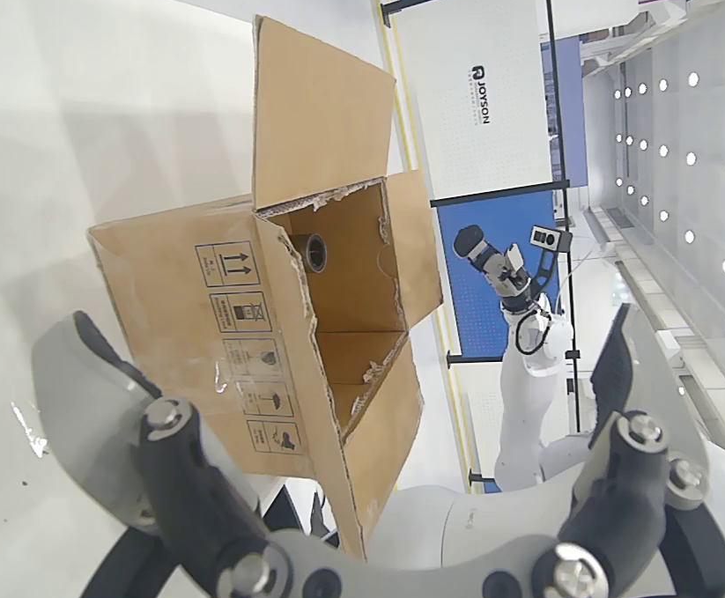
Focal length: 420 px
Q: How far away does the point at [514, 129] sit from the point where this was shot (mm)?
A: approximately 2873 mm
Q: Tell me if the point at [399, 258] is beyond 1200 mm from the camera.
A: no
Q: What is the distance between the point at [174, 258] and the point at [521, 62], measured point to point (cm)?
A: approximately 307.1 cm
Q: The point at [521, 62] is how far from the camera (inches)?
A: approximately 105.6 in
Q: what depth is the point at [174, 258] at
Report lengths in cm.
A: approximately 33.8 cm
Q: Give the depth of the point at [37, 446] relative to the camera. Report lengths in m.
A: approximately 0.317 m
